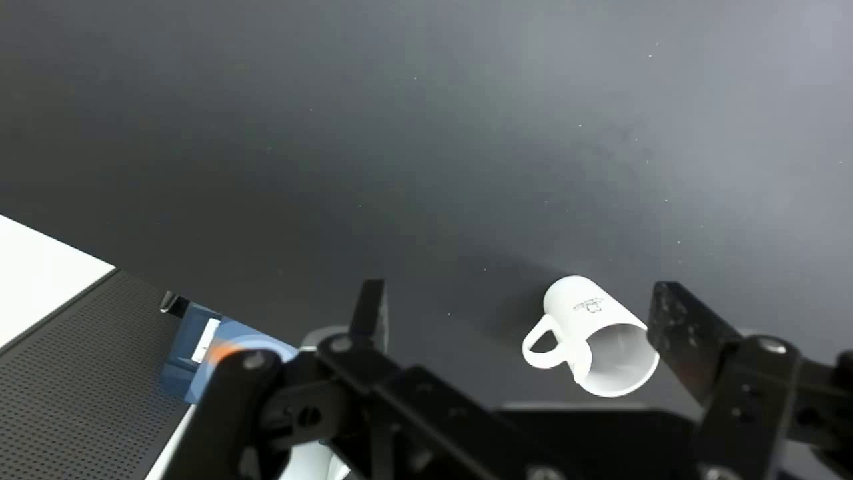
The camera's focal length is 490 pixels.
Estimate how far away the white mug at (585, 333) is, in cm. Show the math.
Real span: about 12.5 cm
Edge pixels: (544, 314), (656, 368)
Span in the image = sqrt((656 - 544)^2 + (368 - 314)^2) = 124 px
Depth = focal length * real span / span in the image = 490 * 12.5 / 124 = 49.4 cm
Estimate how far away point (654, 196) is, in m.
0.553
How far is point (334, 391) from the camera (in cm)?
11.1
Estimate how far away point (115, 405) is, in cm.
84.2
